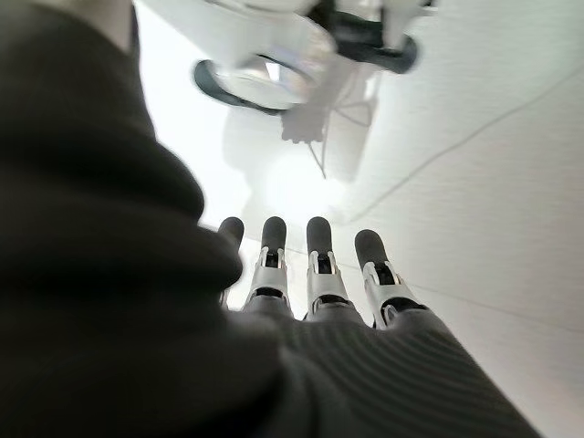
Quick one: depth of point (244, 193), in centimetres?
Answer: 58.9
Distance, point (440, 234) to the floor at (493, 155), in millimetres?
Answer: 181
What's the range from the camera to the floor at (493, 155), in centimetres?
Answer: 52.9
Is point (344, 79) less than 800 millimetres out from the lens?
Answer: yes
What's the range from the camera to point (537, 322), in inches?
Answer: 22.8
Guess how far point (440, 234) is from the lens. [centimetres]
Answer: 55.5
